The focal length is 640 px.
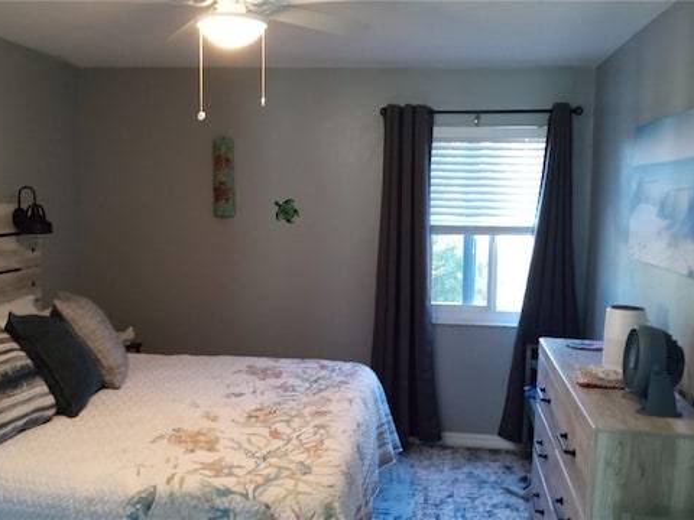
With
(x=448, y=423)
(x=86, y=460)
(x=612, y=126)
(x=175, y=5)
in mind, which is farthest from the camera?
(x=448, y=423)

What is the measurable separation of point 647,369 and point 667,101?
1137mm

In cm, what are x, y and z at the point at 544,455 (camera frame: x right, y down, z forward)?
(84, 83, 270)

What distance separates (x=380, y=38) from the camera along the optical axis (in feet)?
10.5

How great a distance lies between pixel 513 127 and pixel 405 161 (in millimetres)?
688

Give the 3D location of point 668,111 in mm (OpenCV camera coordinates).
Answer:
(1257, -579, 2488)

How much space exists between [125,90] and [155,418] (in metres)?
2.40

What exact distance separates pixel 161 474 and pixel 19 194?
217cm

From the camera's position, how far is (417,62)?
3.74 meters

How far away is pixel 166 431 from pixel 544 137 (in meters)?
2.73

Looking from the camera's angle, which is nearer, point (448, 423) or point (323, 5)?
point (323, 5)

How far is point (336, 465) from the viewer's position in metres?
2.14

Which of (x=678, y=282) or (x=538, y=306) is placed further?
(x=538, y=306)

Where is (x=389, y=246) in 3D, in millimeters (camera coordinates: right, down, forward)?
(258, -83, 3866)

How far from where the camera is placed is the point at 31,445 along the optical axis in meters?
2.25

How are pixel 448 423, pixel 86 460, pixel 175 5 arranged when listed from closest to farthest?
pixel 86 460
pixel 175 5
pixel 448 423

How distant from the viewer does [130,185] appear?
4.14 metres

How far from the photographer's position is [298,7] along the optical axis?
2.71m

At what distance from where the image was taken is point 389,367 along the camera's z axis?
391 cm

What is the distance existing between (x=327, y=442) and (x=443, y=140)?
2.24 meters

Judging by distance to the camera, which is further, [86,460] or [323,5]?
[323,5]

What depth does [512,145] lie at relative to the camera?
3.89 metres

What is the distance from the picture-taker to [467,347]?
13.2 feet
